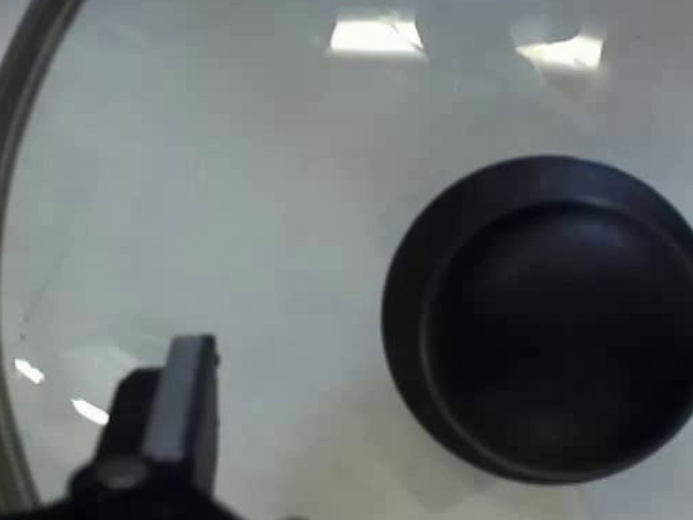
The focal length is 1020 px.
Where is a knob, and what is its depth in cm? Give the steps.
Location: (570, 334)
Edge pixels: (432, 201), (670, 439)
Size in pixels = √((670 − 432)² + (439 − 201)²) = 337 px
True size ≈ 6.1 cm
Depth = focal length × true size / size in pixels = 1020 × 6.1 / 337 = 18.5 cm
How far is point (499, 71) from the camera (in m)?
0.221
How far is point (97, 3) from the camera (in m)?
0.233
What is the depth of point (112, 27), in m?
0.233
